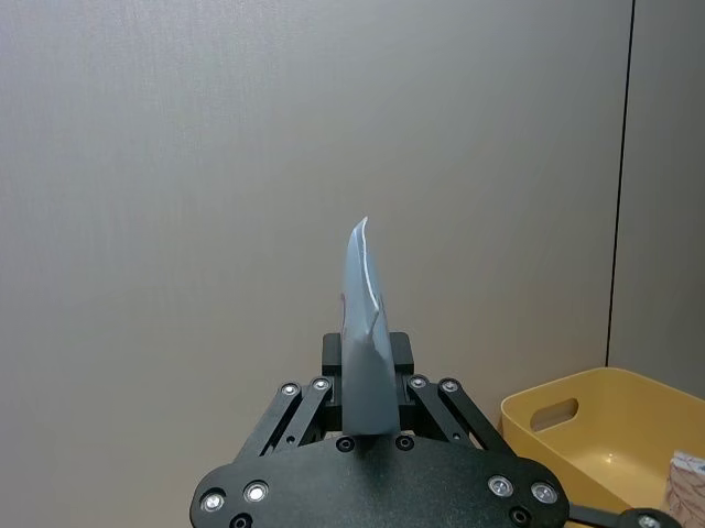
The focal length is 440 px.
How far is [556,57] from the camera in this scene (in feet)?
1.425

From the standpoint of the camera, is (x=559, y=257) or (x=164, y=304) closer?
(x=164, y=304)

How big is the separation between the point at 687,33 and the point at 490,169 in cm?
31.3

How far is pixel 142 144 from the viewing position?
30.6cm

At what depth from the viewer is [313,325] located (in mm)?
384

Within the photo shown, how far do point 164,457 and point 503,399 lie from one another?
35.5cm

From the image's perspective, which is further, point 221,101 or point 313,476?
point 221,101

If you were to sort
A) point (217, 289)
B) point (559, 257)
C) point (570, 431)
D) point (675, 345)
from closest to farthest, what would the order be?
point (217, 289) < point (559, 257) < point (570, 431) < point (675, 345)

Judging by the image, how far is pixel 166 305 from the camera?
13.09 inches

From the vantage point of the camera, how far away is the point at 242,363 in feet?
1.197

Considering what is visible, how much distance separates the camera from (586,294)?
51.8 cm

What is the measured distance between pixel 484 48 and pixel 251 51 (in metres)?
0.217

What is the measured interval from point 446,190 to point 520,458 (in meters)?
0.312

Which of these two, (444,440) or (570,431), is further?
(570,431)

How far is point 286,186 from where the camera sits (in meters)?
0.352

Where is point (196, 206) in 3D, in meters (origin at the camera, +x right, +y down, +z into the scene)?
(-0.117, -0.045, 0.328)

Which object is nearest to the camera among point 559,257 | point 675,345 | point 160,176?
point 160,176

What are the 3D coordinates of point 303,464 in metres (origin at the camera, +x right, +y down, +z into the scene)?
(-0.014, 0.060, 0.130)

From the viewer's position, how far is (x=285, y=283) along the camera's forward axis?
36.7 cm

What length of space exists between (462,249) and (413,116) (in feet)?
0.450

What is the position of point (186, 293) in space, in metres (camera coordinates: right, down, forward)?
(-0.128, 0.021, 0.337)

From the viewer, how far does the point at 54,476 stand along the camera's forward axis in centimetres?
32.3

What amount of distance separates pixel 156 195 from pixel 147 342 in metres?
0.113
